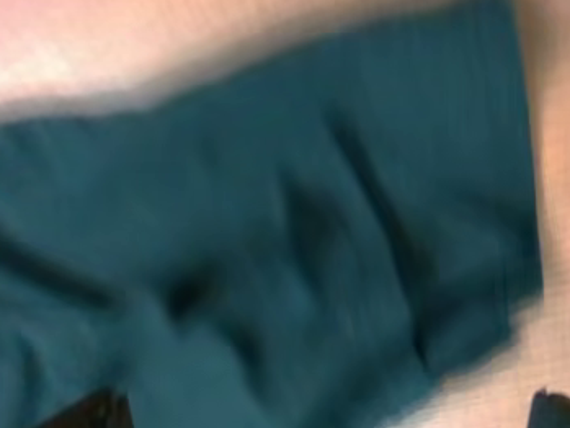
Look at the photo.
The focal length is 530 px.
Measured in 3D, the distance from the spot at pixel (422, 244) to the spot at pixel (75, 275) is 204 mm.
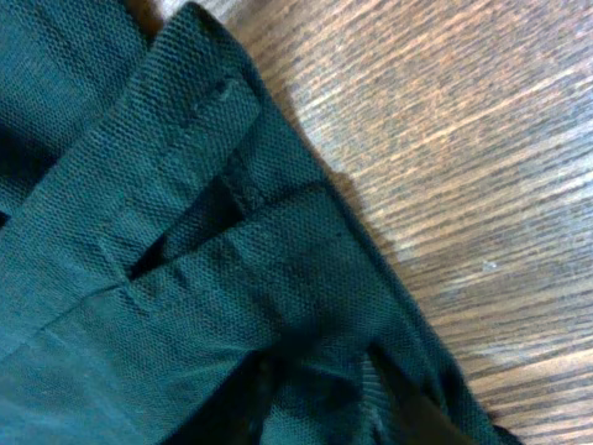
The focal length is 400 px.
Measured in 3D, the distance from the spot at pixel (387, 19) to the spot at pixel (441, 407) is 83 mm.
